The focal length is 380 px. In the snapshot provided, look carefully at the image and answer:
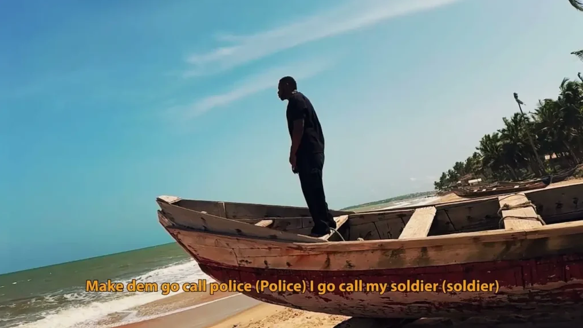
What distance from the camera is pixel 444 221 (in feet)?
14.9

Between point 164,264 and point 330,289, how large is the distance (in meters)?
24.6

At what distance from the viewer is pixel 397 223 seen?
465 centimetres

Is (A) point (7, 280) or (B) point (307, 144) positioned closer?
(B) point (307, 144)

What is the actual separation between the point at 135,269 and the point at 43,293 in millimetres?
6044

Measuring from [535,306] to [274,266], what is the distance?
2.09 metres

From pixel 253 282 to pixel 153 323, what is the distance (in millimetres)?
7182

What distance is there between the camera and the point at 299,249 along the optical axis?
315 cm

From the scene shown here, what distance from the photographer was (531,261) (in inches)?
102

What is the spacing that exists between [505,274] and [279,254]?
1730 millimetres

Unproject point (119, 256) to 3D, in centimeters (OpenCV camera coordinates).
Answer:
(-3073, 1647, 6709)

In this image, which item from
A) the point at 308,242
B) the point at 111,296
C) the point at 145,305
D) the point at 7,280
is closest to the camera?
the point at 308,242

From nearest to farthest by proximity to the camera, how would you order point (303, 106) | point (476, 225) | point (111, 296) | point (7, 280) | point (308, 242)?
point (308, 242), point (303, 106), point (476, 225), point (111, 296), point (7, 280)

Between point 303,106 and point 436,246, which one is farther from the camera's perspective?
point 303,106

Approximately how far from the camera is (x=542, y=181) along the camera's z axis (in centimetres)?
1403

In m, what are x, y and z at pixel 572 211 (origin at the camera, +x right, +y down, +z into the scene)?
(3.13, 0.53, 4.19)

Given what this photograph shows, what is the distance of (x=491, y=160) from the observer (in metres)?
45.7

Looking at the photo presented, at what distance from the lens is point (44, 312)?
14.0 m

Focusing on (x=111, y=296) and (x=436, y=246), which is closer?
(x=436, y=246)

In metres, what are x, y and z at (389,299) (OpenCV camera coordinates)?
(0.82, 1.13, 3.14)

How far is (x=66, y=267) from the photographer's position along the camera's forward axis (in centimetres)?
5917

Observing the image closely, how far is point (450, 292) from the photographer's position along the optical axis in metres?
2.88

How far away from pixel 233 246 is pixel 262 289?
0.50 metres
